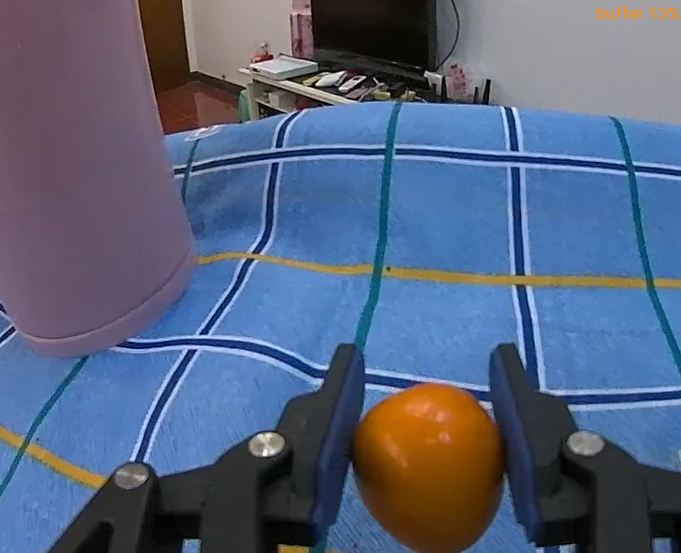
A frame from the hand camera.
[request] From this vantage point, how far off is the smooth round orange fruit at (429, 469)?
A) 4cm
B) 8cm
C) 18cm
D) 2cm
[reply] B)
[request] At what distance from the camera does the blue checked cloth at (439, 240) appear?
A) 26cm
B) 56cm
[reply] A)
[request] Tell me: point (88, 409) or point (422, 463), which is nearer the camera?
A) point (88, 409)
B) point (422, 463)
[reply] B)
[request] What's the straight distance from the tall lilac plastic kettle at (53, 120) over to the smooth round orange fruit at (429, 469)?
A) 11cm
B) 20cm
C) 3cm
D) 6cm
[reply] B)
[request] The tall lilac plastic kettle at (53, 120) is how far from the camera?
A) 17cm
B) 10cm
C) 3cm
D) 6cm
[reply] A)
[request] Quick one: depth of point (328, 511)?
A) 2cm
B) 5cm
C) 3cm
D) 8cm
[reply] D)
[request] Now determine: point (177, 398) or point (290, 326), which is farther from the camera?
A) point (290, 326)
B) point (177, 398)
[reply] A)
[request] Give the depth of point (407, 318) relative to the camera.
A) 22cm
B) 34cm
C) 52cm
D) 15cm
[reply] A)
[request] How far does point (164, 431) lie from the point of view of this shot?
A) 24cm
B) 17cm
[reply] B)
